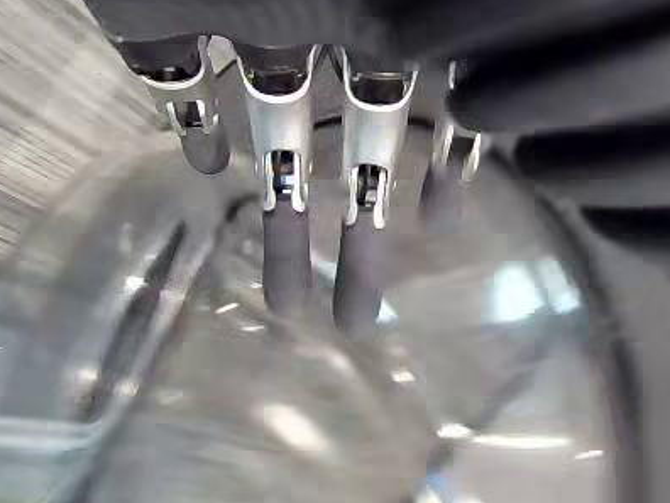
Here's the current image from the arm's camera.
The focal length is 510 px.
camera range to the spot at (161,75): 12.9 cm.
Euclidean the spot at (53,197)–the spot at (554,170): 61.0 cm.
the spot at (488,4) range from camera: 5.2 cm.
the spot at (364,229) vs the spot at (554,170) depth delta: 9.0 cm.
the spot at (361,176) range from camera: 14.3 cm.
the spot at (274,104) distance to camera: 12.8 cm.
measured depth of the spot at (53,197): 57.8 cm.
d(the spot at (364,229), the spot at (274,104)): 4.7 cm.
